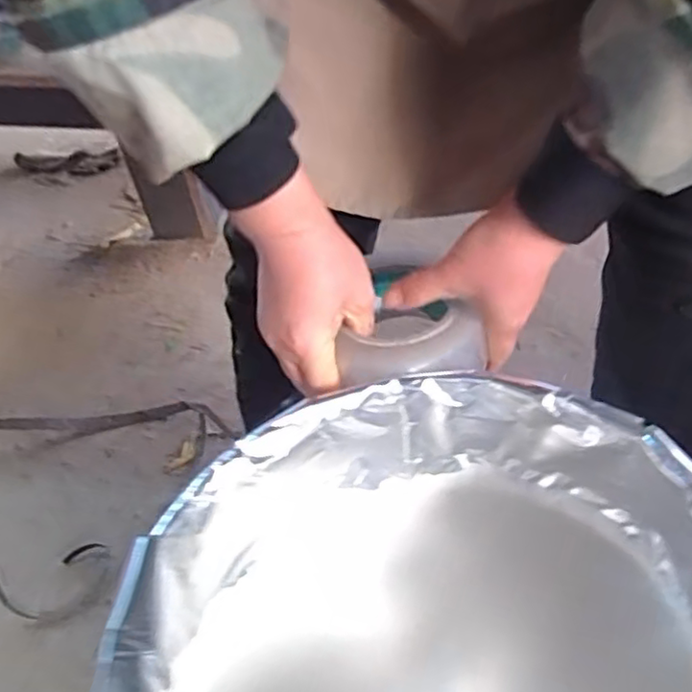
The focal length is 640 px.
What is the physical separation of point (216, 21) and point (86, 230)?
120.5 centimetres

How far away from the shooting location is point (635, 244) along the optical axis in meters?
0.47

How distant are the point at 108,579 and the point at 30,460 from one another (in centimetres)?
25.2

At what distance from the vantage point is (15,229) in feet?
4.75

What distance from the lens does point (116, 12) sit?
0.29 m

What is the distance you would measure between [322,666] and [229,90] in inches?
11.90

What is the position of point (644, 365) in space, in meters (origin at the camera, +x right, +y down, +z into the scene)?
(0.269, 0.018, 0.532)

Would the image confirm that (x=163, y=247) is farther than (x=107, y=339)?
Yes

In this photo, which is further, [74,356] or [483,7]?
[74,356]

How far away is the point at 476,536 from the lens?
403mm

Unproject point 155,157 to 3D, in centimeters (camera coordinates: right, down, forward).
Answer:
(-8.1, -8.2, 32.2)

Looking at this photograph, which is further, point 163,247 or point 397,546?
point 163,247

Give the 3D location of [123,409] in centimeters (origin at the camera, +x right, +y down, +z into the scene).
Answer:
(-30.5, 10.0, 99.4)

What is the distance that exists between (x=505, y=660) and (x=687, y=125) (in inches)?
11.72

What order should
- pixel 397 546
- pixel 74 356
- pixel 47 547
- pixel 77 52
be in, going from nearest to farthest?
1. pixel 77 52
2. pixel 397 546
3. pixel 47 547
4. pixel 74 356

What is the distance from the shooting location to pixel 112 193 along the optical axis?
150.3 cm

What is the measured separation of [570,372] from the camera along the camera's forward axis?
0.95 meters

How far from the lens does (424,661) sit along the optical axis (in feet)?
1.18

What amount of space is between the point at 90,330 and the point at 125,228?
32.2 cm

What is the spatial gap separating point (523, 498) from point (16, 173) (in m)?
1.56

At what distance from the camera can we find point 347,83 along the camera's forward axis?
42.8cm

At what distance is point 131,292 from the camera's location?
122.6 cm

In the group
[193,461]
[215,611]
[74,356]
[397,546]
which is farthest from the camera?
[74,356]
